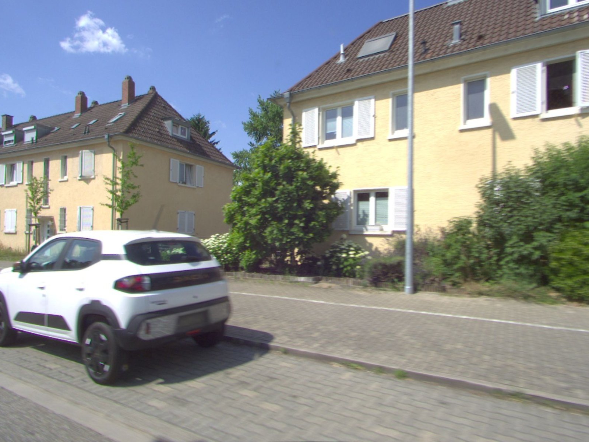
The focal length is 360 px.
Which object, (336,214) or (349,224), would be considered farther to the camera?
(349,224)

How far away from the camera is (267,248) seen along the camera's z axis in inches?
433

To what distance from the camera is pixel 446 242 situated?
8175mm

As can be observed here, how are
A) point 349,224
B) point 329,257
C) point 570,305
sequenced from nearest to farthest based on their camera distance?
point 570,305 < point 329,257 < point 349,224

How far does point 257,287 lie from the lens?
9.38 meters

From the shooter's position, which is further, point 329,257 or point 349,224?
point 349,224

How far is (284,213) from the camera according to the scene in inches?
406

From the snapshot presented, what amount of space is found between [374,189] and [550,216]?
5.42m

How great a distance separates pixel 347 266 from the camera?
10.7 metres

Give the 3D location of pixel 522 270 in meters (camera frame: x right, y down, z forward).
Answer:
(4.75, 1.00, 7.29)

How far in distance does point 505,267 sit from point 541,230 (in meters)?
1.24

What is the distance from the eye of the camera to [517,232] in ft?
24.1

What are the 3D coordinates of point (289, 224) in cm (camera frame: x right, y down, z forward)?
(-14, 10, 1044)

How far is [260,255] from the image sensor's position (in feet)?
35.7

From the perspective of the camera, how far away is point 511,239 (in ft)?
25.7

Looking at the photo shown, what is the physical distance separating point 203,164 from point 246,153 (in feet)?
95.9

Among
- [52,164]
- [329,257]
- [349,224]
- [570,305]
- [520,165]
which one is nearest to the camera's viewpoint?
[570,305]

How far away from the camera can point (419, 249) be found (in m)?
10.2

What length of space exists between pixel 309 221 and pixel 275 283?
226 cm

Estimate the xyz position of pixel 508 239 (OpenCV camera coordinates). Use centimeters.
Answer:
(480, 41, 790)

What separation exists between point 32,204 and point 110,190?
11009 millimetres

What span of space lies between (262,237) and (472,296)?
584cm

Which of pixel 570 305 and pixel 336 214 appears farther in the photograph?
pixel 336 214
